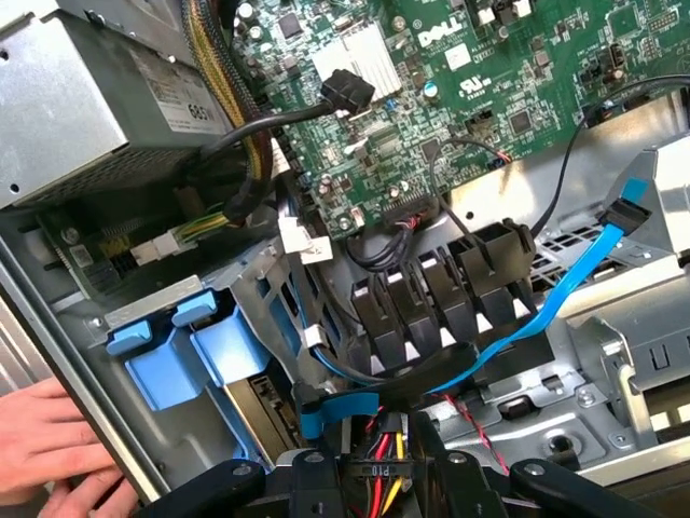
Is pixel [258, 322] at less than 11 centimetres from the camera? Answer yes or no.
no
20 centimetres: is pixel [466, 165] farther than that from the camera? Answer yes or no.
yes
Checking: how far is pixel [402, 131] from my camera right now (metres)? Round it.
0.28 metres
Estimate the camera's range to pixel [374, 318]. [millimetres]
233 millimetres
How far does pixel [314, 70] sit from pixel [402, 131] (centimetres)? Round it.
7 centimetres
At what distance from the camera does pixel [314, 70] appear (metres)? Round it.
0.27 metres
